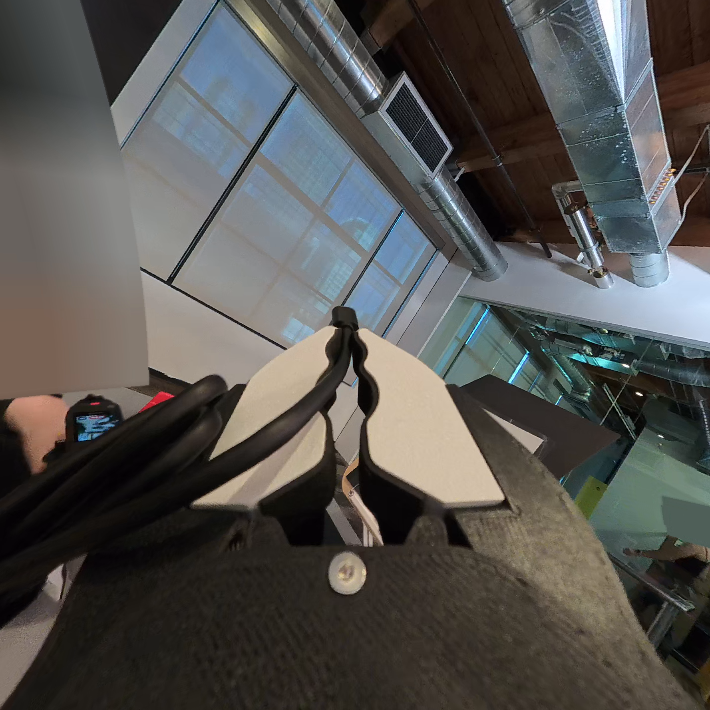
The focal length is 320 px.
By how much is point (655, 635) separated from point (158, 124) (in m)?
6.98

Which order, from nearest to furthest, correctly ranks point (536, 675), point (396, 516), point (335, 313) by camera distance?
point (536, 675) < point (396, 516) < point (335, 313)

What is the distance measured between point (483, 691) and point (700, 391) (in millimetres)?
5314

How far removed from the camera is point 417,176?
106.29 inches

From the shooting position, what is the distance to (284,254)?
3.15 metres

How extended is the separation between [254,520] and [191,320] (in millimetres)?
3154

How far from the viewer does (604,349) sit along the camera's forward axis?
3959 millimetres

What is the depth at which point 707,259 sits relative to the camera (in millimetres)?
2367

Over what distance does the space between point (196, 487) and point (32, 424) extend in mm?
445

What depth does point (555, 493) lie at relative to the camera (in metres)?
0.07

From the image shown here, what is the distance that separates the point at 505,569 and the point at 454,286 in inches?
160.82

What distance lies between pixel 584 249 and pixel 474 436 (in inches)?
121.74

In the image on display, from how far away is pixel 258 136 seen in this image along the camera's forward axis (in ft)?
8.90

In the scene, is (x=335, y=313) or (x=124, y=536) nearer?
(x=124, y=536)

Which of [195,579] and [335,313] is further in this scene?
[335,313]

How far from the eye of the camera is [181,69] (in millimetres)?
2323

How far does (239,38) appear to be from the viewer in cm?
243.5

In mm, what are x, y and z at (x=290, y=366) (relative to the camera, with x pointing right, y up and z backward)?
(-21, -3, -104)

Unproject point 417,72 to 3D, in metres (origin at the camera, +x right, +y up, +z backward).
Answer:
(0.537, 2.434, -2.718)

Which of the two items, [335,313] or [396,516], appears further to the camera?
[335,313]

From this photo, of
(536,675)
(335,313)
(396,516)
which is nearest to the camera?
(536,675)

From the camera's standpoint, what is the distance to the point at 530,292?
127.72 inches

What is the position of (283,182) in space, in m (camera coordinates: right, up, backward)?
(-0.664, 1.602, -2.931)
